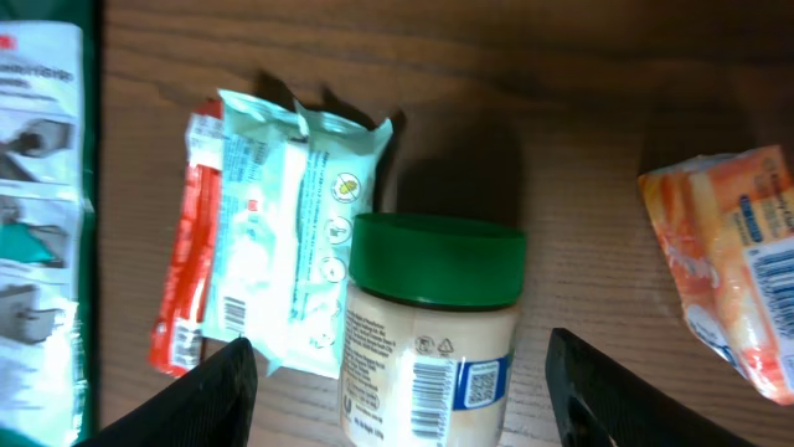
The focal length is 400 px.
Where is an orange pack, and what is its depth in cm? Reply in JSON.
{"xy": [717, 198], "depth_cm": 11.9}
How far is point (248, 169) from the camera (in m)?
0.176
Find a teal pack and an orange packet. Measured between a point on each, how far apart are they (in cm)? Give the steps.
Teal pack: at (302, 155), depth ~ 17.3 cm
Orange packet: at (175, 353), depth ~ 21.8 cm
Offset in the image plane ~ 12.8 cm
Depth offset = 21.8 - 17.3 = 4.5 cm
Total distance = sqrt(offset in the image plane**2 + depth offset**2) = sqrt(12.8**2 + 4.5**2) = 13.6 cm
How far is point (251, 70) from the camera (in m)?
0.203
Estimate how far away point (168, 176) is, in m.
0.220
